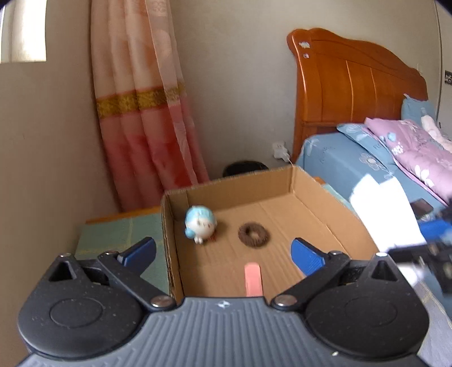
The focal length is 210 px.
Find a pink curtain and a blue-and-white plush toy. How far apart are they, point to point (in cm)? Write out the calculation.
Pink curtain: at (141, 118), depth ~ 60.2 cm
Blue-and-white plush toy: at (200, 224), depth ~ 30.0 cm
Gap in the image plane ~ 35.4 cm
Depth gap = 60.2 - 30.0 = 30.2 cm
Distance = sqrt(gap in the image plane**2 + depth gap**2) = sqrt(35.4**2 + 30.2**2) = 46.5 cm
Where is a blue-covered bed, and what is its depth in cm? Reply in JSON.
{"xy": [367, 163], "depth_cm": 77.5}
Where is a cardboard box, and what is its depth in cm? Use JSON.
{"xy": [313, 194], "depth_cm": 34.4}
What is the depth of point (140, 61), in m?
0.515
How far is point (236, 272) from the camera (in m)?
0.266
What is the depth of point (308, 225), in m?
0.331
